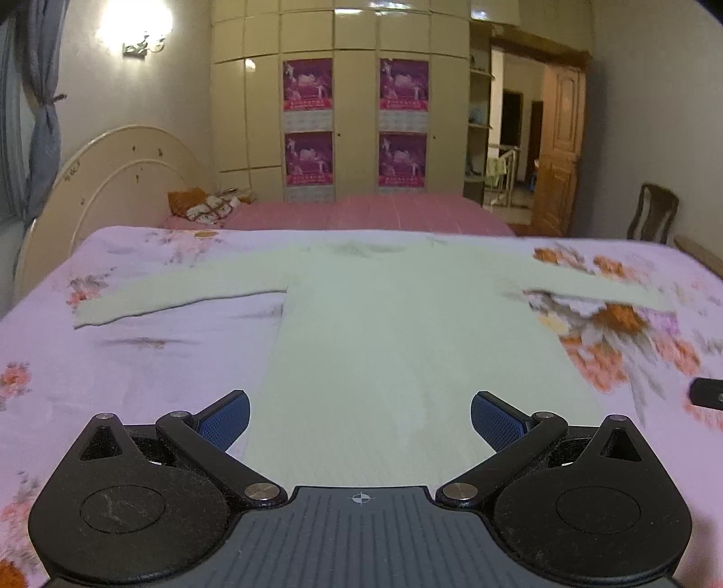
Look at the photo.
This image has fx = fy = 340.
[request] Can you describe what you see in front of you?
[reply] A pale long-sleeved garment is spread out flat on a floral sheet in a bedroom, with cream cupboards, a curved headboard and an open wooden door behind it.
[request] Under 1 m from the camera, the spot at (106,296)? (yes/no)
[reply] Yes
[request] Work out whether the spot at (586,209) or the sweater @ (407,344) is the more distant one. Use a full sentence.
[reply] In terms of distance to the camera, between the spot at (586,209) and the sweater @ (407,344) the larger belongs to the spot at (586,209).
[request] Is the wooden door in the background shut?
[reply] No, it's open.
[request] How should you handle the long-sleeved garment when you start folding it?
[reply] Pinch the fabric gently at the edge of a sleeve and fold it inward slowly, without dragging the sheet underneath.
[request] What's the z-distance of the bed @ (136,362) from the camera? Use a full sentence.
[reply] Seen from the camera, the bed @ (136,362) lies at a depth of 0.35 m.
